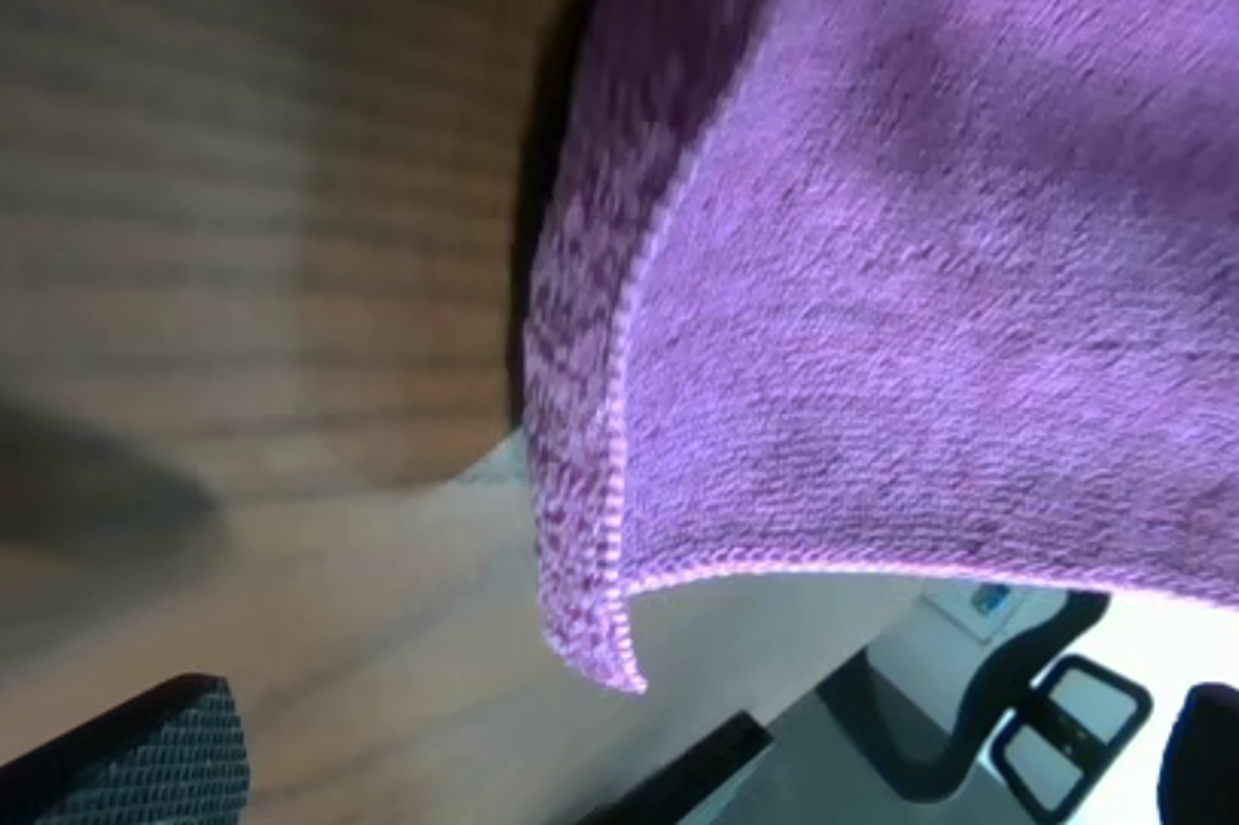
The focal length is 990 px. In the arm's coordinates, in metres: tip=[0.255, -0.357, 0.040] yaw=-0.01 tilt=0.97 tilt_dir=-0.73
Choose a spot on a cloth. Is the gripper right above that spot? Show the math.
Cloth: at (1100, 251)
Going straight down, the gripper lands at: (354, 412)
Error right in the picture ≈ 0.087 m
Error up in the picture ≈ -0.009 m (measured in the arm's xy plane; from this camera angle, the point appears above the landing spot)
Picture right, in the arm's axes = (cos(yaw), sin(yaw)) = (cos(-0.01), sin(-0.01)) = (1.000, -0.010)
Picture up, in the arm's axes = (-sin(yaw), cos(yaw)) = (0.010, 1.000)
Move = error right × picture right + error up × picture up = 0.087 × (1.000, -0.010) + (-0.009) × (0.010, 1.000) = (0.087, -0.010) m
Goal = tip + move = (0.255, -0.357) + (0.087, -0.010) = (0.342, -0.367) m
Length of the move = √(0.087² + (-0.010)²) = 0.088 m
Lined up (within 0.02 m)? 0.088 ≥ 0.02, so no
